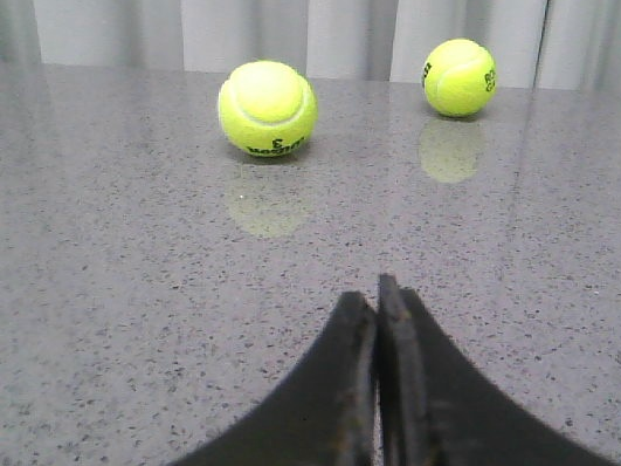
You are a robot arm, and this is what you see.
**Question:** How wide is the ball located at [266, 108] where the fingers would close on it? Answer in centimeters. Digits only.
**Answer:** 6.7

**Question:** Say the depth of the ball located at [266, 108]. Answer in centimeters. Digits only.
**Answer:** 37.5

